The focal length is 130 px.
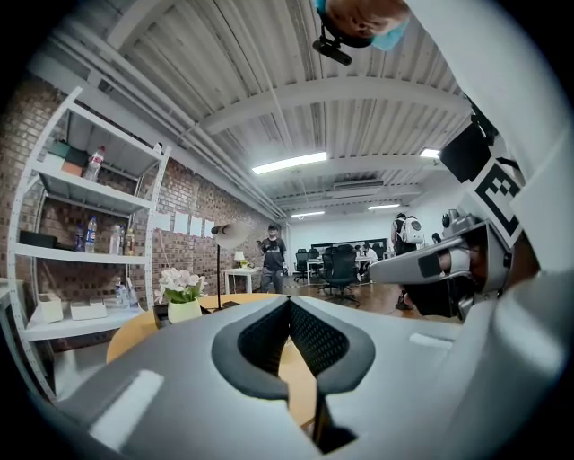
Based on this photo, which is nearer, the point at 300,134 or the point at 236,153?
the point at 300,134

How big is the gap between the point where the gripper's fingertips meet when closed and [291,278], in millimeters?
5190

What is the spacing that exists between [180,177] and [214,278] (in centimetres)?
169.5

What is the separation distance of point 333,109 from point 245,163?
76.82 inches

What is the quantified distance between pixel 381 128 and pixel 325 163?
4.144ft

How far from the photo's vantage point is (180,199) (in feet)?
5.213

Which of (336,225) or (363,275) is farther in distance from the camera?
(336,225)

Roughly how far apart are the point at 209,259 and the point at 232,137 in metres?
2.071

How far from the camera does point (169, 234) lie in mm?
1405

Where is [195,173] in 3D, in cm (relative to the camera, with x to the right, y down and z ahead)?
(-144.6, -88.8, 183.4)

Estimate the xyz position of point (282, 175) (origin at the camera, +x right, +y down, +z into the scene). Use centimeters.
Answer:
(-6.1, -119.1, 286.7)

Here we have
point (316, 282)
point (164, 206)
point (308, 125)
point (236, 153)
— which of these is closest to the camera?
point (164, 206)

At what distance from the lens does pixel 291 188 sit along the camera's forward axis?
151.70 inches

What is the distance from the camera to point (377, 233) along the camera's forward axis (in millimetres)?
4598

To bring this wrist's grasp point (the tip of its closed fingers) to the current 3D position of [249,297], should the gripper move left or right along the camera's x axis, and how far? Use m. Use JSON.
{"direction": "left", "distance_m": 0.261}

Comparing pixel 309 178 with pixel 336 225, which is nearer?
pixel 309 178

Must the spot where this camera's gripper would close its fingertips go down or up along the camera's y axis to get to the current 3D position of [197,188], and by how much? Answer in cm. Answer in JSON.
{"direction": "up", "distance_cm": 71.5}

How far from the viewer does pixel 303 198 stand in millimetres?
4088

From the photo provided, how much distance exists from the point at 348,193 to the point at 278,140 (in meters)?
2.438

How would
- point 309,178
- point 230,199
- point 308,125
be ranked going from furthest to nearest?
1. point 309,178
2. point 230,199
3. point 308,125

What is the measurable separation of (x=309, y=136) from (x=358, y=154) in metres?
1.183

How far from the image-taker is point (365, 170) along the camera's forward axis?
251.3 centimetres

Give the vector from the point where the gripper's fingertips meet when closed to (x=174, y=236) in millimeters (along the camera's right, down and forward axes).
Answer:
(-1452, 41, 1355)

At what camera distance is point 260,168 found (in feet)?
6.544

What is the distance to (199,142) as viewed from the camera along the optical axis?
1487 millimetres

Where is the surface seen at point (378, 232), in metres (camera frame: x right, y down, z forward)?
(3.536, 0.107, 4.594)

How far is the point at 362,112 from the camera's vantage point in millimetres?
1474
